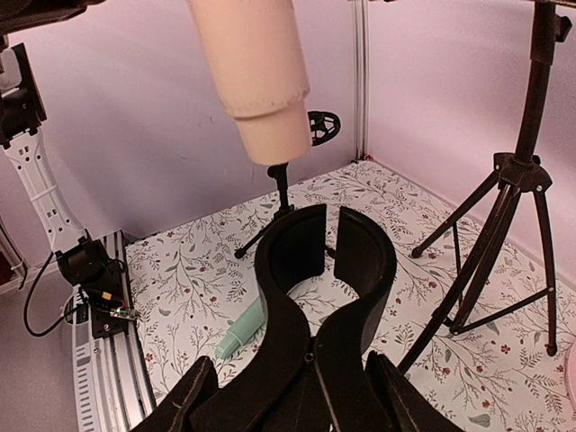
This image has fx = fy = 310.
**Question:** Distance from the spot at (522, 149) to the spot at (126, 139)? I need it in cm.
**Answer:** 69.8

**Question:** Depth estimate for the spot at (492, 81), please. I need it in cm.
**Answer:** 47.6

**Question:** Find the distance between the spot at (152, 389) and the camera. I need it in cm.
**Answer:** 36.2

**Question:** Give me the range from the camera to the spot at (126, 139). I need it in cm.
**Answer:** 60.2

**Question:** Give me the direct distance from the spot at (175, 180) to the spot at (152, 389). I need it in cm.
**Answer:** 48.9

